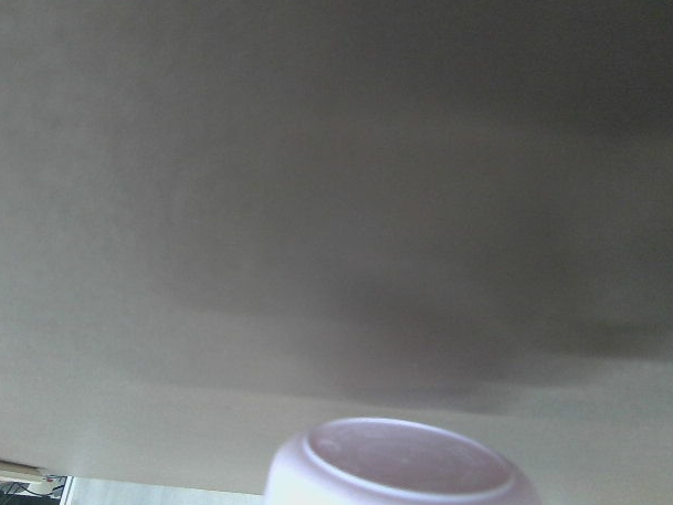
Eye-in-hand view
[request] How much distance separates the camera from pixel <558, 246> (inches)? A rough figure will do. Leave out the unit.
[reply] 2
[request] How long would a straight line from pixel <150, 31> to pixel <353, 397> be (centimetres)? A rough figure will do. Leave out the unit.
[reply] 11
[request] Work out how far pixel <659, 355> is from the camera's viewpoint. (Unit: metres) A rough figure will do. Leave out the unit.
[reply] 0.08
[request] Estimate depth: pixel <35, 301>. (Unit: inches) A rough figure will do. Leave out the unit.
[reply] 3
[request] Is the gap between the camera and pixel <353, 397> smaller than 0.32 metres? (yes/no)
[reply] Yes.
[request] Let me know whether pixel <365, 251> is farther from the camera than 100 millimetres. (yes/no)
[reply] No.
